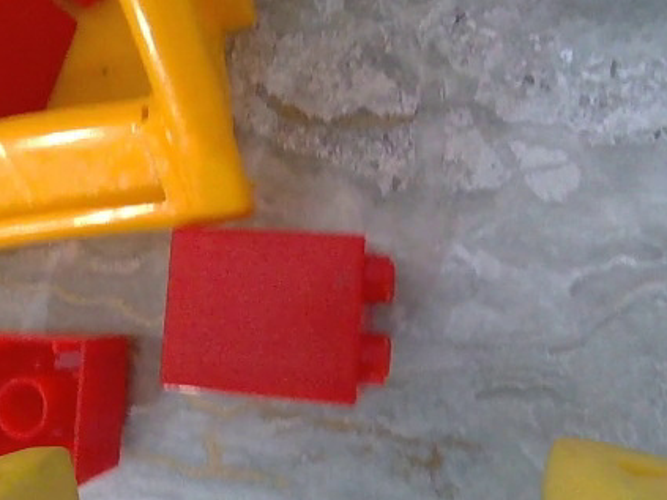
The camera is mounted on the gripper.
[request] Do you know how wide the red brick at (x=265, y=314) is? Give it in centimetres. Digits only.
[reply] 3.9
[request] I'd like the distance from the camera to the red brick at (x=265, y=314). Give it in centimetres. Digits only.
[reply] 11.6
